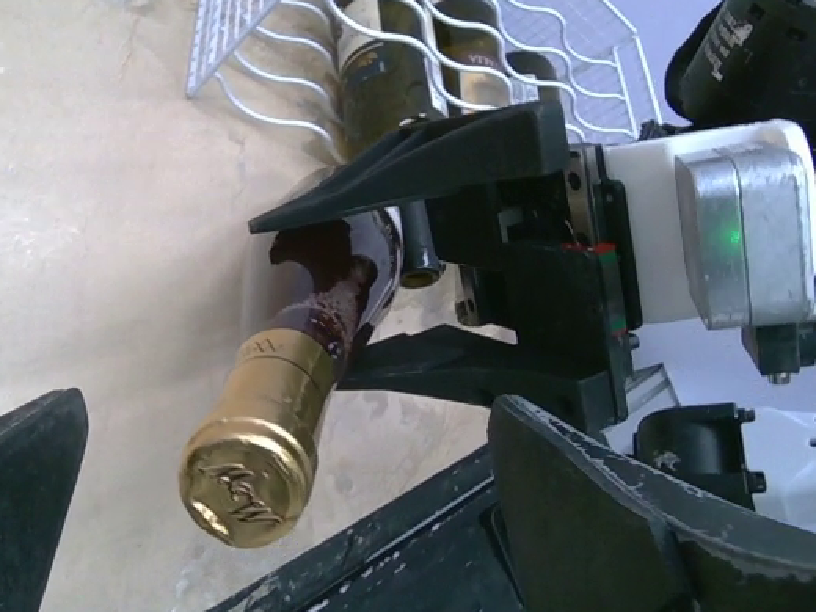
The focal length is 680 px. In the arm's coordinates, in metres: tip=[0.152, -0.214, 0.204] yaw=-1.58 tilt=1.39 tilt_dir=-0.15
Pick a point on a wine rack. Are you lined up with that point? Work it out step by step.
Wine rack: pixel (270, 69)
Spot straight below the gripper: (254, 422)
Offset right in the picture ≈ 0.108 m
Offset up in the picture ≈ 0.337 m
Picture right, in the arm's axes = (cos(yaw), sin(yaw)) = (cos(-1.58), sin(-1.58)) = (-0.009, -1.000)
Picture up, in the arm's axes = (-sin(yaw), cos(yaw)) = (1.000, -0.009)
Move = offset right * picture right + offset up * picture up = 0.108 * (-0.009, -1.000) + 0.337 * (1.000, -0.009) = (0.336, -0.111) m
New position = tip + move = (0.152, -0.214) + (0.336, -0.111) = (0.488, -0.325) m
Distance to move = sqrt(0.336^2 + (-0.111)^2) = 0.354 m
Lined up (within 0.02 m)? 0.354 >= 0.02, so no
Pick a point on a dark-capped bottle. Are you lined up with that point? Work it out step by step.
Dark-capped bottle: pixel (391, 85)
Spot straight below the gripper: (254, 422)
Offset right in the picture ≈ 0.162 m
Offset up in the picture ≈ 0.300 m
Picture right, in the arm's axes = (cos(yaw), sin(yaw)) = (cos(-1.58), sin(-1.58)) = (-0.009, -1.000)
Picture up, in the arm's axes = (-sin(yaw), cos(yaw)) = (1.000, -0.009)
Move = offset right * picture right + offset up * picture up = 0.162 * (-0.009, -1.000) + 0.300 * (1.000, -0.009) = (0.299, -0.165) m
New position = tip + move = (0.152, -0.214) + (0.299, -0.165) = (0.451, -0.379) m
Distance to move = sqrt(0.299^2 + (-0.165)^2) = 0.342 m
Lined up (within 0.02 m)? 0.342 >= 0.02, so no
